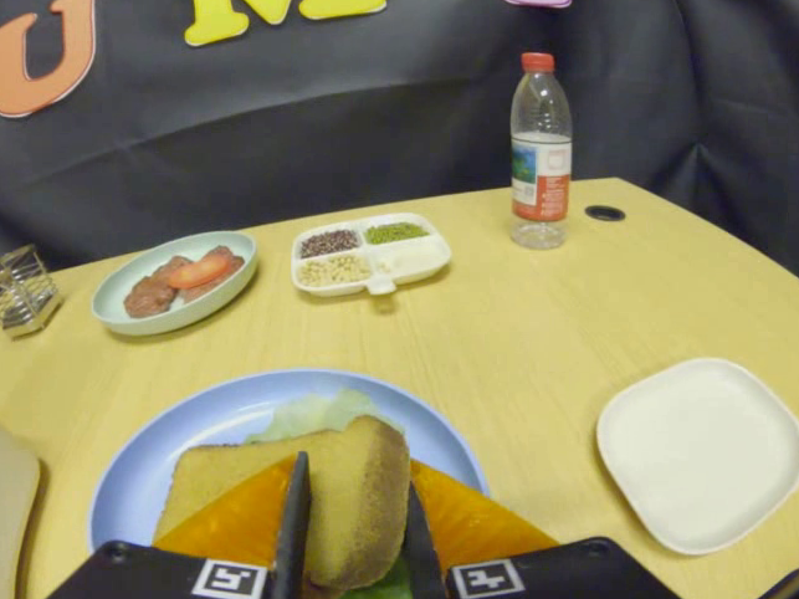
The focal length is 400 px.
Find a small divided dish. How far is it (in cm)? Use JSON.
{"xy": [364, 265], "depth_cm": 39.8}
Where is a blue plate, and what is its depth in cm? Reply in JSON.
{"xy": [220, 414], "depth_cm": 22.7}
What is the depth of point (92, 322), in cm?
39.8
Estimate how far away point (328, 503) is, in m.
0.114
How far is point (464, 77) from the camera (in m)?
0.599
